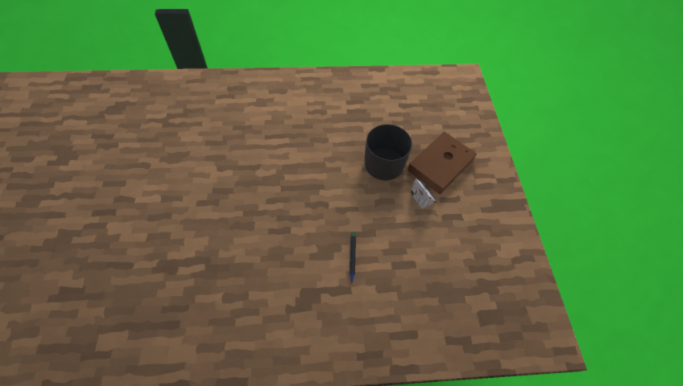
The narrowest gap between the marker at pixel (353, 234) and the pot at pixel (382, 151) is 15.8 cm.
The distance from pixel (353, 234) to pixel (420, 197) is 18.0 cm.
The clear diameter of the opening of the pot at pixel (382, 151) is 10.3 cm.
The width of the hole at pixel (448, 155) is 2.5 cm.
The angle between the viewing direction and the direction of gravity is 31°.
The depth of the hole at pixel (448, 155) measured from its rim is 1.0 cm.
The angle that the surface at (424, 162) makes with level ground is 0°.
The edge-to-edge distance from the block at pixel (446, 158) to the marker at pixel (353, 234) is 21.9 cm.
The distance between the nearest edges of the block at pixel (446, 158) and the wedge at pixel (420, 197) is 0.7 cm.
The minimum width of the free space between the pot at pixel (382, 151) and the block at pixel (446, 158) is 0.8 cm.
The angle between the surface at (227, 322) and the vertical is 90°.
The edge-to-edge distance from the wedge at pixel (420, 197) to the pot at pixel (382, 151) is 4.8 cm.
